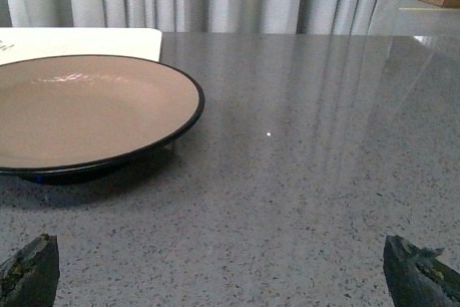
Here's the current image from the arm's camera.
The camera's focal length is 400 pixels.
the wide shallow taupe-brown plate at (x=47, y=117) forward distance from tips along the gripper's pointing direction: 252 millimeters.
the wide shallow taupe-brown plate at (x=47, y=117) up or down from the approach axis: Down.
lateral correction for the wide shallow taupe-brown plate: Left by 128 millimeters.
